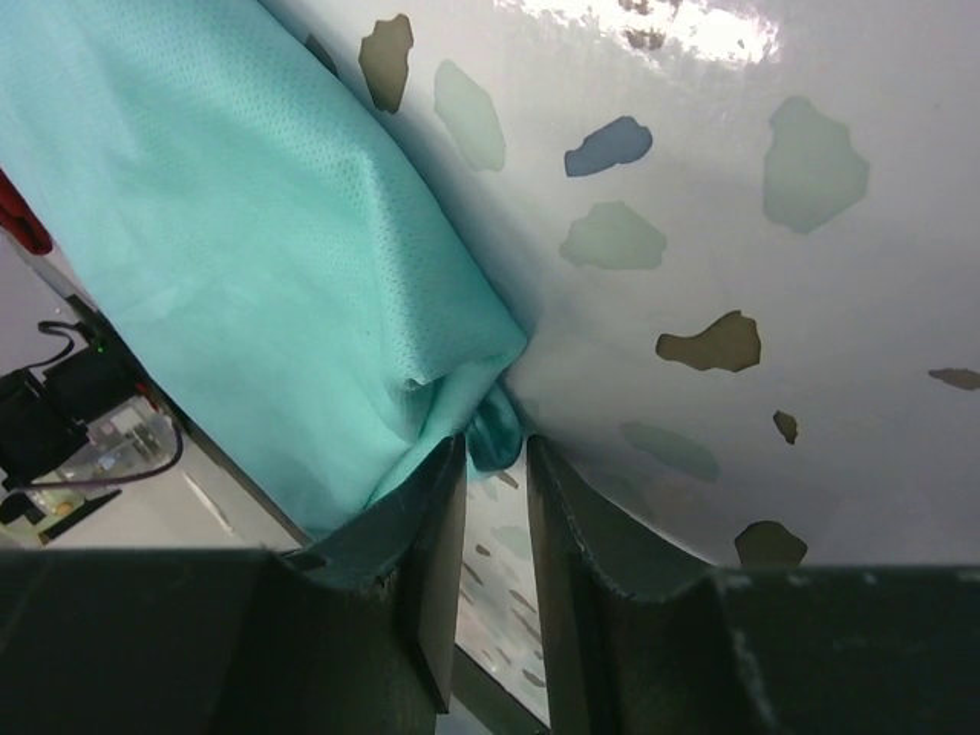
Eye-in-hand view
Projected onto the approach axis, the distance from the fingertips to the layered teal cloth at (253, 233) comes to 1.5 in.
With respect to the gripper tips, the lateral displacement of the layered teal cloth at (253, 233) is 2.3 in left.
